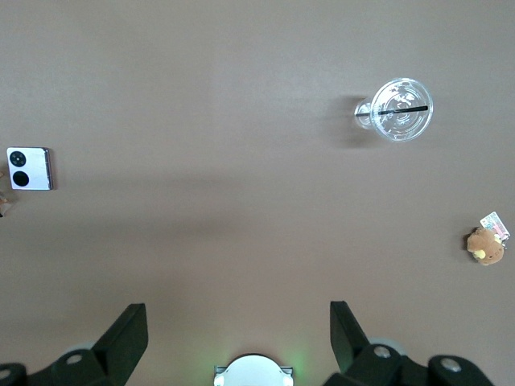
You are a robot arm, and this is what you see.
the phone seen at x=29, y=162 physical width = 0.079 metres.
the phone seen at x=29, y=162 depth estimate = 0.615 metres.
